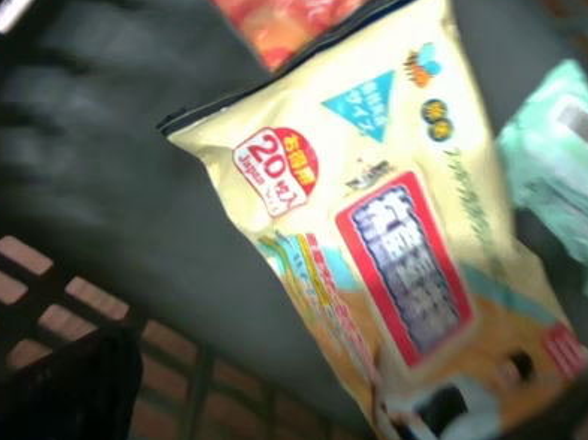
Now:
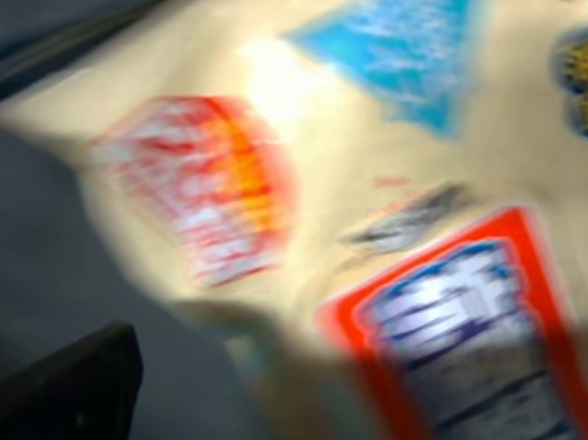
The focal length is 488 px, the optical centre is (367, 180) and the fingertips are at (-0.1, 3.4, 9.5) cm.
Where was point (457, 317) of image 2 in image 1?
[389, 218]
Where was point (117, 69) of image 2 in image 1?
[240, 118]
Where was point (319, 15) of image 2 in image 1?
[334, 95]
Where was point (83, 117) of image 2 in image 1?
[223, 139]
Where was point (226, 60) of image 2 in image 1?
[290, 113]
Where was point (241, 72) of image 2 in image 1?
[296, 118]
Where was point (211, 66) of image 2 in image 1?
[283, 115]
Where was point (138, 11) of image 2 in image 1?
[248, 92]
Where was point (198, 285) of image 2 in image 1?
[273, 214]
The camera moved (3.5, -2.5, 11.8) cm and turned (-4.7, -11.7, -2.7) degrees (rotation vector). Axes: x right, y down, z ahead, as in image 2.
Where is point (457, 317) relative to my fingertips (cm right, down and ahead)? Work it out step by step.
Same point in image 1: (389, 218)
Lens distortion: small
With the camera's turn undone = (389, 218) rotated by (4.7, 11.7, 2.7) degrees = (490, 182)
Shift in y = 182 - 317 = -135 px
Pixels from centre = 182 - 180 = 2 px
Depth = (focal length * move down - pixels from centre * move ahead) / shift = (488 * (-2.5) - 2 * 11.8) / (-135) = (-1220 - 23.6) / (-135) = -1243.6 / (-135) = 9.2 cm
Right of the camera = (x - centre x) * depth / focal length = (457 - 367) * 9.2 / 488 = 1.7 cm
Down from the camera = (y - centre y) * depth / focal length = (317 - 180) * 9.2 / 488 = 2.6 cm
Offset = (right, down, depth) - fingertips = (1.7, 2.6, 9.2) - (-0.1, 3.4, 9.5) = (1.8, -0.8, -0.3) cm
Would the fingertips close on that exact spot? yes
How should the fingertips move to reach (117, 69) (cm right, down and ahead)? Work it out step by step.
Same point in image 1: (240, 118)
Lens distortion: small
With the camera's turn undone = (240, 118) rotated by (4.7, 11.7, 2.7) degrees = (345, 76)
Shift in x = 345 - 117 = 228 px
Pixels from centre = 345 - 367 = -22 px
Depth = (focal length * move right - pixels from centre * move ahead) / shift = (488 * 3.5 - (-22) * 11.8) / 228 = (1708 - (-259.6)) / 228 = 1967.6 / 228 = 8.6 cm
Right of the camera = (x - centre x) * depth / focal length = (117 - 367) * 8.6 / 488 = -4.4 cm
Down from the camera = (y - centre y) * depth / focal length = (69 - 180) * 8.6 / 488 = -2.0 cm
Offset = (right, down, depth) - fingertips = (-4.4, -2.0, 8.6) - (-0.1, 3.4, 9.5) = (-4.3, -5.4, -0.9) cm
Would the fingertips close on that exact spot? no
